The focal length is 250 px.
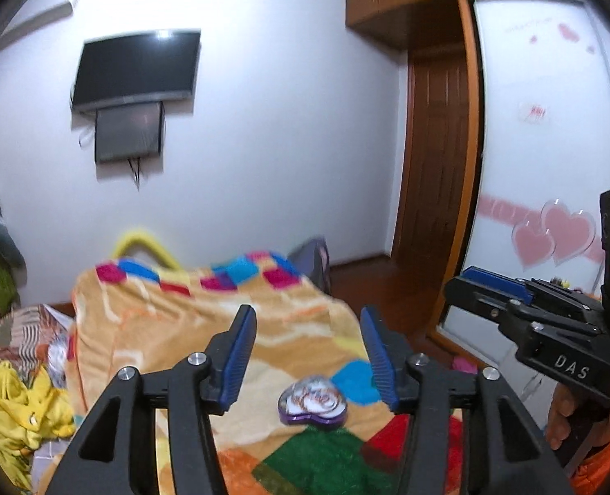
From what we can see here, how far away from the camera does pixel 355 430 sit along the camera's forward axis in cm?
28.5

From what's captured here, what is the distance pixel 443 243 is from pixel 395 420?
178.0 centimetres

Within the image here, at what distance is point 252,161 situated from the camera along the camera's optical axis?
1455mm

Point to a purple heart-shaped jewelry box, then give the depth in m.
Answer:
[312, 404], 0.325 m

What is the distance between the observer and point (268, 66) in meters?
1.263

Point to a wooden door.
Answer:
(436,159)

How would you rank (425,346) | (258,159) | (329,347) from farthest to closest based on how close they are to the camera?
1. (258,159)
2. (425,346)
3. (329,347)

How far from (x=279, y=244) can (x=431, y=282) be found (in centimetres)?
128.4

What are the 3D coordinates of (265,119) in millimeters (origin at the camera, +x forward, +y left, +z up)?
(1394, 247, 787)

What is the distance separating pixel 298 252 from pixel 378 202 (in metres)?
0.921

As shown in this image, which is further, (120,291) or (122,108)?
(122,108)

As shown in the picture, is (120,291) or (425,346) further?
(425,346)

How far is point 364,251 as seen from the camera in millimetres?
2246

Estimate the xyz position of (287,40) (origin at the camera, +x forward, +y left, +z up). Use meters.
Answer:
(1.241, 0.121, 1.366)

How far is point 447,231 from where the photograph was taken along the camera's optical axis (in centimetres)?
171.8

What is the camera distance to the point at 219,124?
1.271 metres

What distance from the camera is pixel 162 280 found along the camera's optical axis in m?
0.710

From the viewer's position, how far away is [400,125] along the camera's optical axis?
6.360 feet

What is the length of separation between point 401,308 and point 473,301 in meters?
1.671
